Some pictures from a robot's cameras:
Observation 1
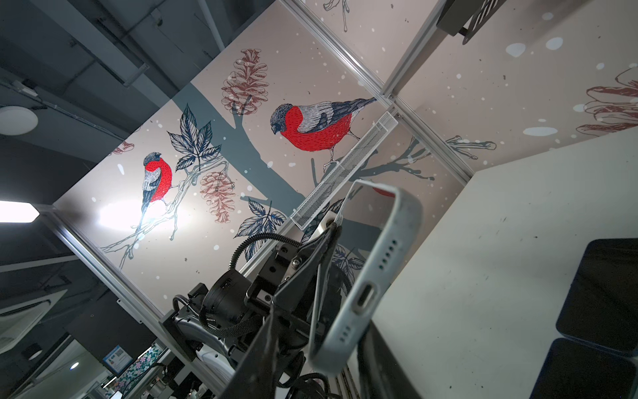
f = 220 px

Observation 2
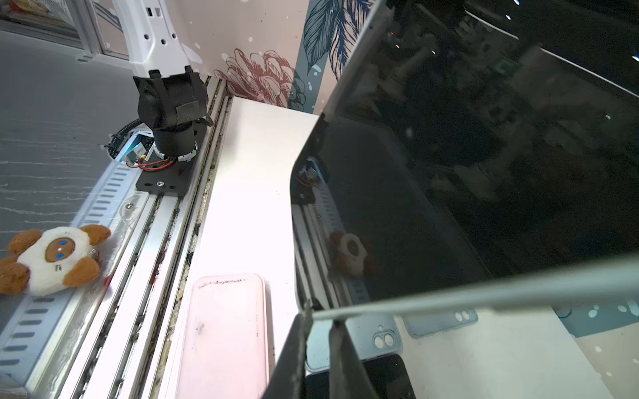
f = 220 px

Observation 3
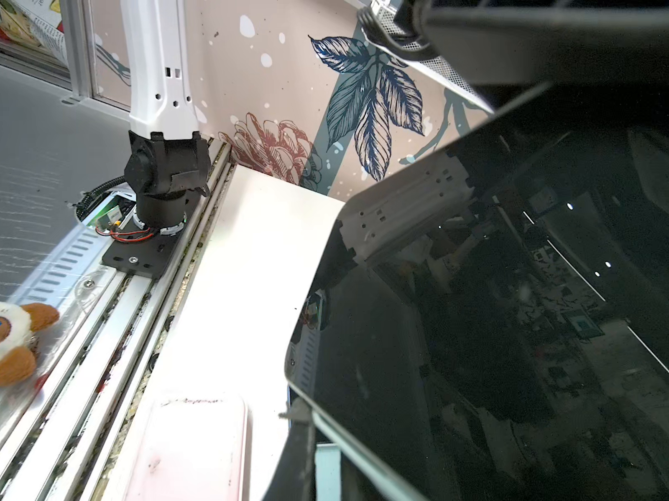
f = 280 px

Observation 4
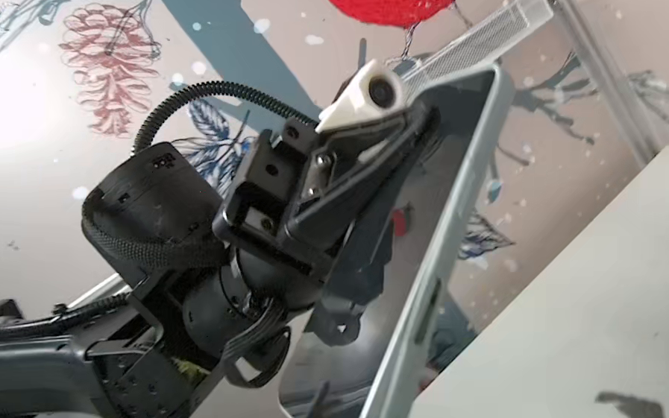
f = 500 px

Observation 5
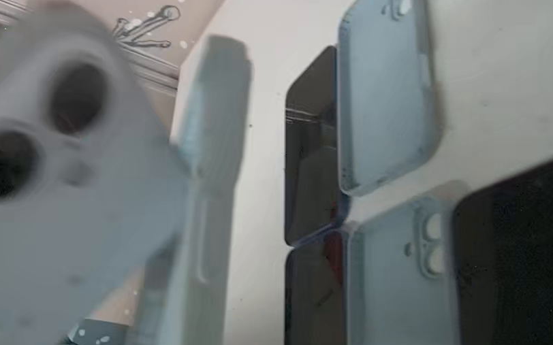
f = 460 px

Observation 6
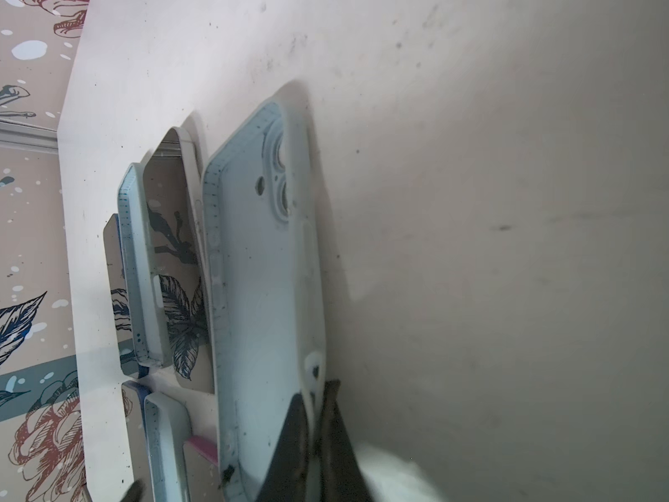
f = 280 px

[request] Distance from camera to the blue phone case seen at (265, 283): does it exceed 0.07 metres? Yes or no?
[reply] yes
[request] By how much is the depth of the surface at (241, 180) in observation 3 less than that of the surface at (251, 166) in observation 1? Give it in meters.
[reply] 0.169 metres
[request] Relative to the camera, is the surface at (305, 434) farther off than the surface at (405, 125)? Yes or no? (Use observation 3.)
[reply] no
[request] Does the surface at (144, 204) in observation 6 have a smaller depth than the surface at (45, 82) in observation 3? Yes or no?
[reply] yes
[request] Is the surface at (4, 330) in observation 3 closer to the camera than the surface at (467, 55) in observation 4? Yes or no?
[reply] yes
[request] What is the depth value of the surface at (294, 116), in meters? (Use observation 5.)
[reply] 0.428 metres
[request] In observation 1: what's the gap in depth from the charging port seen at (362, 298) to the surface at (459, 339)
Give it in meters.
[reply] 0.315 metres
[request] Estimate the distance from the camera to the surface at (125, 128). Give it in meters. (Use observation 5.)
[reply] 0.092 metres
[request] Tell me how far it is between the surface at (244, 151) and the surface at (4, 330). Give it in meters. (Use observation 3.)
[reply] 0.542 metres
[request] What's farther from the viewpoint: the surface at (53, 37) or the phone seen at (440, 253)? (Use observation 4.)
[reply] the surface at (53, 37)
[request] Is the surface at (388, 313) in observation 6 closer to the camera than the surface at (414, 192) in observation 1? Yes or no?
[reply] yes
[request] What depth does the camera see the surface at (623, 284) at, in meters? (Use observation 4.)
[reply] 0.588 metres
